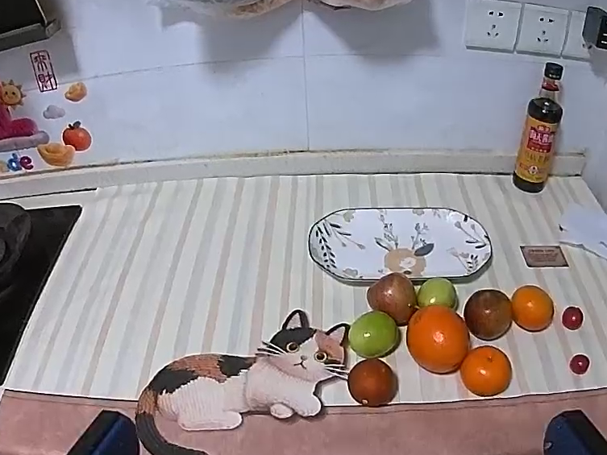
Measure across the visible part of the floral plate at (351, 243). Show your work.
Real size ≈ 27.6 cm
Edges: (308, 245), (491, 245)
Size in the image = 491 − 308 = 183 px
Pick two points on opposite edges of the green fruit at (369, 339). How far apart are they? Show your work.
Real size ≈ 6.0 cm
Edges: (356, 352), (391, 318)
Size in the image = √((391 − 356)² + (352 − 318)²) = 49 px
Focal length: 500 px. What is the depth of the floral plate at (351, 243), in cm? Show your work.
Distance from the camera = focal length × real size ÷ size in the image = 500 × 27.6 ÷ 183 = 75.4 cm
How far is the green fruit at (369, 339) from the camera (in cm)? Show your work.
Distance from the camera = focal length × real size ÷ size in the image = 500 × 6.0 ÷ 49 = 61.2 cm
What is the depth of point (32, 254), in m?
0.748
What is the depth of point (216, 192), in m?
0.858
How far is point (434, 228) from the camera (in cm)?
77.3
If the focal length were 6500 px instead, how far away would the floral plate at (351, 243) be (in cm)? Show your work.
Distance from the camera = focal length × real size ÷ size in the image = 6500 × 27.6 ÷ 183 = 980.3 cm
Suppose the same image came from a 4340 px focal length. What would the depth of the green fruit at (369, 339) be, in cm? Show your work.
Distance from the camera = focal length × real size ÷ size in the image = 4340 × 6.0 ÷ 49 = 531.4 cm
